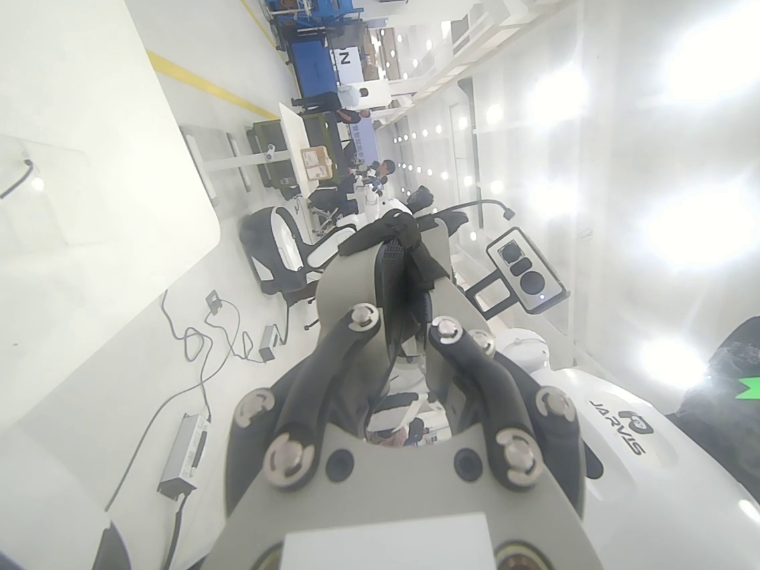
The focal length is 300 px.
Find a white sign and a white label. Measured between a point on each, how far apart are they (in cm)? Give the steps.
White sign: at (345, 59), depth ~ 595.5 cm
White label: at (382, 560), depth ~ 5.1 cm
Gap across the image ~ 411.9 cm
Depth gap = 595.5 - 5.1 = 590.4 cm
Distance = sqrt(gap across the image**2 + depth gap**2) = sqrt(411.9**2 + 590.4**2) = 719.9 cm
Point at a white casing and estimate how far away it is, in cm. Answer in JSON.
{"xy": [669, 504], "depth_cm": 29.3}
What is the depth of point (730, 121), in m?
2.831
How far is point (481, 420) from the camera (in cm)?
7.4
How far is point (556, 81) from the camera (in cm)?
460.7
